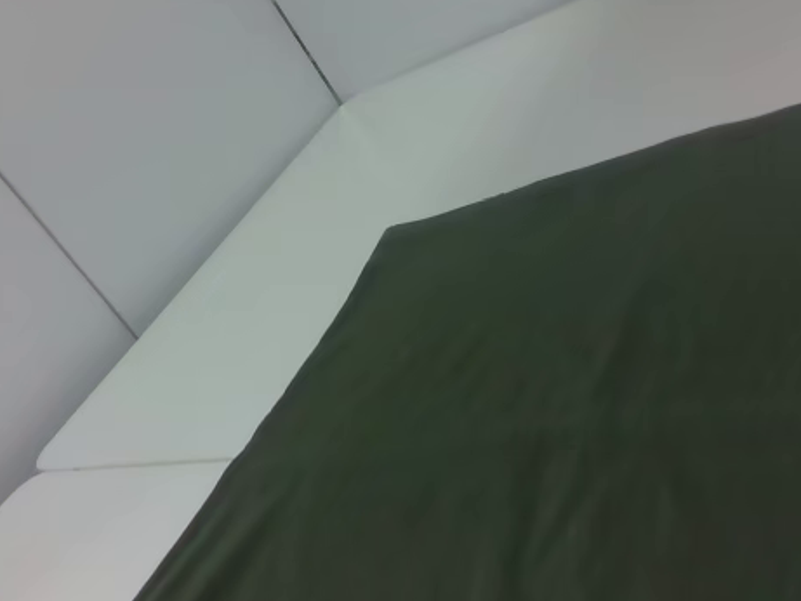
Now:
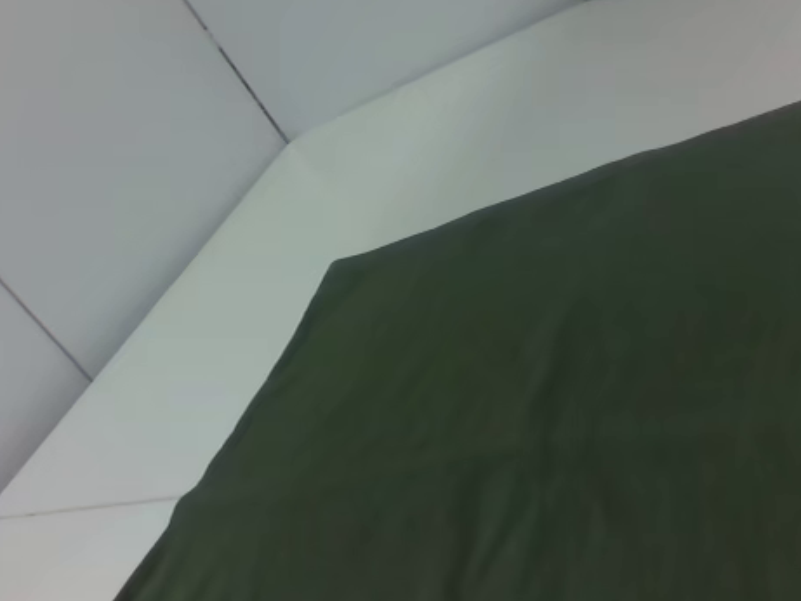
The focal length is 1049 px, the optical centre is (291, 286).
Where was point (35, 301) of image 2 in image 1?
[84, 257]
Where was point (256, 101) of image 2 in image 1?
[310, 62]
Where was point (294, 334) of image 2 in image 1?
[346, 300]
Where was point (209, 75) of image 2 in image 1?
[264, 33]
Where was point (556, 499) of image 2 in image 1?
[624, 481]
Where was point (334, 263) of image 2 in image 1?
[389, 229]
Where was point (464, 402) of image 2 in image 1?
[525, 377]
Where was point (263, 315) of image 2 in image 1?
[314, 279]
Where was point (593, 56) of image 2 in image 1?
[666, 24]
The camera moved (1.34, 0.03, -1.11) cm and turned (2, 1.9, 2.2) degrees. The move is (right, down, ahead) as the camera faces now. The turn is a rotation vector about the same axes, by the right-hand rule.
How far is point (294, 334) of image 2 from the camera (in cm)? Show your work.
Match in image 1: (346, 300)
Lens distortion: small
With the camera's turn undone = (346, 300) rotated by (-2, -1.9, -2.2) degrees = (312, 335)
Shift in x = 312 − 294 = 18 px
Pixels from centre = 312 − 291 = 21 px
Depth = (focal length × move right − pixels from centre × move ahead) / shift = (1049 × 1.34 − 21 × (-1.11)) / 18 = (1405.66 − (-23.31)) / 18 = 1428.97 / 18 = 79.4 cm
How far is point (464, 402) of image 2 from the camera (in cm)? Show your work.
Match in image 1: (525, 377)
Lens distortion: small
With the camera's turn undone = (525, 377) rotated by (-2, -1.9, -2.2) degrees = (493, 405)
Shift in x = 493 − 464 = 29 px
Pixels from centre = 493 − 291 = 202 px
Depth = (focal length × move right − pixels from centre × move ahead) / shift = (1049 × 1.34 − 202 × (-1.11)) / 29 = (1405.66 − (-224.22)) / 29 = 1629.88 / 29 = 56.2 cm
